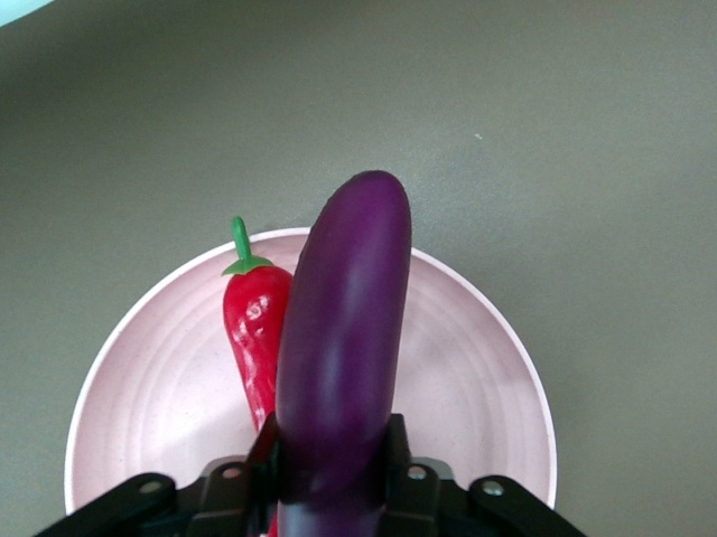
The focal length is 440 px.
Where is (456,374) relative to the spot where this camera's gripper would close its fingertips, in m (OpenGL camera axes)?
(0.053, 0.017, -0.029)

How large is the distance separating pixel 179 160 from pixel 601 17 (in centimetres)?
21.4

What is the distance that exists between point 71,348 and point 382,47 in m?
0.20

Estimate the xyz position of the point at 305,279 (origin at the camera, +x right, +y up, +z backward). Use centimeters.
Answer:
(-1.7, -0.2, -13.0)

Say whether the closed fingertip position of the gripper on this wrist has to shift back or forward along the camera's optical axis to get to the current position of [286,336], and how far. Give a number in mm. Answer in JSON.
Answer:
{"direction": "back", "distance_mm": 31}

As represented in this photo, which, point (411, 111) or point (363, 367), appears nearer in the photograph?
point (363, 367)

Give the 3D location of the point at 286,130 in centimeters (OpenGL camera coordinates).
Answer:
(-3.5, 6.7, -20.3)

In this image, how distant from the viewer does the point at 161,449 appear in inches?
7.47

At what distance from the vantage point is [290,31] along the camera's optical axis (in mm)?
204

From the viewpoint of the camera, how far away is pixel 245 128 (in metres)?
0.20

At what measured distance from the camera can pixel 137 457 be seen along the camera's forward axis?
0.19 m

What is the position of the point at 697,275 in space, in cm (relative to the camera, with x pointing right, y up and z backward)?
(16.2, -0.1, -20.7)

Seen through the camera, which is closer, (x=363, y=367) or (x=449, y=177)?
(x=363, y=367)

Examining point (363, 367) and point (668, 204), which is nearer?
point (363, 367)

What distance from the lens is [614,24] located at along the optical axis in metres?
0.21

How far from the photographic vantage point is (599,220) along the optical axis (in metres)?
0.21

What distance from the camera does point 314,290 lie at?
126 mm

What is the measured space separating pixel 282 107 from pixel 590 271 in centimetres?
16.5

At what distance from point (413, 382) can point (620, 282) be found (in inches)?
4.33

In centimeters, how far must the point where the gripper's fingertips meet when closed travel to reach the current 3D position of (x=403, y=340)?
5.3

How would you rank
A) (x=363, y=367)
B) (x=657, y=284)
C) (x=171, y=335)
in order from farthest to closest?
(x=657, y=284)
(x=171, y=335)
(x=363, y=367)

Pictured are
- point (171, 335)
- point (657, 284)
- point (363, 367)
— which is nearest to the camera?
point (363, 367)

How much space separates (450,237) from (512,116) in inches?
2.58

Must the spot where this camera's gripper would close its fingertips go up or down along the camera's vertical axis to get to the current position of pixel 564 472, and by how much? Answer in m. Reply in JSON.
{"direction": "down", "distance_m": 0.032}

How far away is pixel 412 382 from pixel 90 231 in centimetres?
16.3

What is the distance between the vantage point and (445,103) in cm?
20.6

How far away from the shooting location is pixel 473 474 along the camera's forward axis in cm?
19.3
